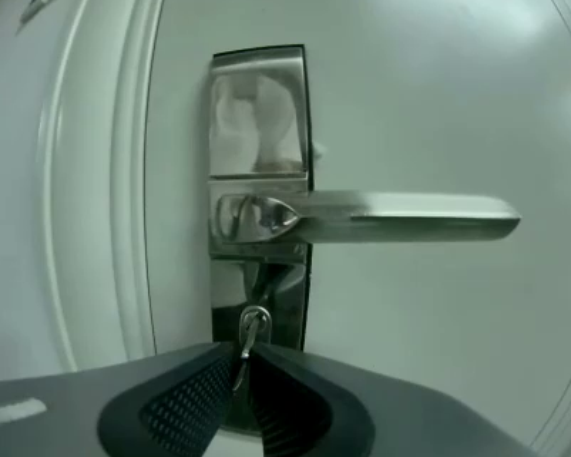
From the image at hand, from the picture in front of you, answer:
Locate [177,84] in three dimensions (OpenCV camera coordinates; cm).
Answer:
(-7.7, -11.2, 13.4)

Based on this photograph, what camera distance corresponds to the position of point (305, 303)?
0.139m

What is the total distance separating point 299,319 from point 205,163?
0.405ft

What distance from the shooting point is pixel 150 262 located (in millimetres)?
143

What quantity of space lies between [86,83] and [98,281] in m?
0.183

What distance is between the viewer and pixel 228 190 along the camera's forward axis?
0.127m

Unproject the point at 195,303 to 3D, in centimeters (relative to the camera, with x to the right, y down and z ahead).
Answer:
(-6.5, 5.7, 14.4)

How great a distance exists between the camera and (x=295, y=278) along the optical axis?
0.134 m

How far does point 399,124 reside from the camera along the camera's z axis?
0.432 feet

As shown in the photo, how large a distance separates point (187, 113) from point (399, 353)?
0.235m

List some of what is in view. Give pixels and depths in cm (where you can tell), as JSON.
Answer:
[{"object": "handle", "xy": [396, 218]}, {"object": "plate", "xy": [261, 121], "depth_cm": 12.7}, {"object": "key", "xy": [249, 332]}]

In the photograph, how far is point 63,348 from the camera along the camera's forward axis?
134 mm

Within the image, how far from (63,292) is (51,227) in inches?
2.47

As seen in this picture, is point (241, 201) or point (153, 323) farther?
point (153, 323)

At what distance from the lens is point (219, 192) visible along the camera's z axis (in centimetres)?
12.8

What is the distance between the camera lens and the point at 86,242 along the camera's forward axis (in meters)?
0.131
